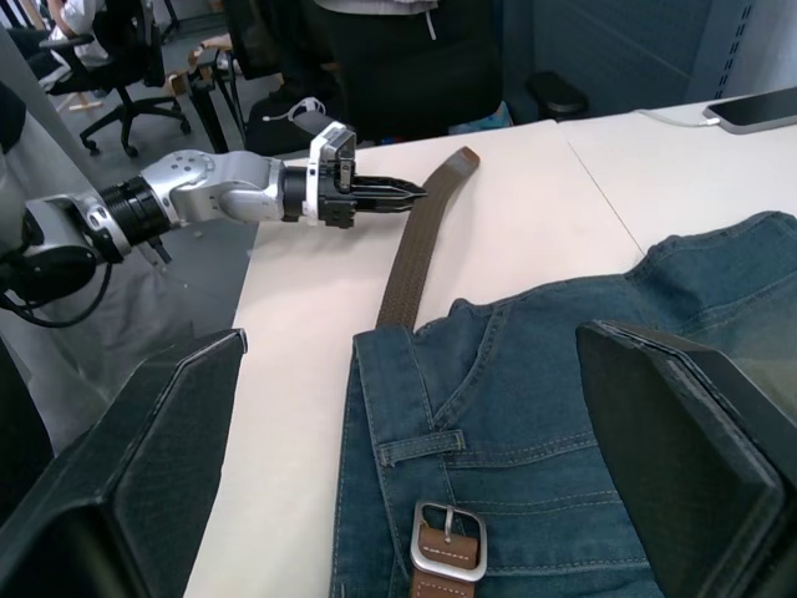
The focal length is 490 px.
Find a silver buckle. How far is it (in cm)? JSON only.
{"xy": [427, 566], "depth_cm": 23.7}
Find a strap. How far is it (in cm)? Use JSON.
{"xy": [416, 248], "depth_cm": 45.3}
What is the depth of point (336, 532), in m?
0.276
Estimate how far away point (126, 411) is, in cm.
6.5
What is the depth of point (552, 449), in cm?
30.2
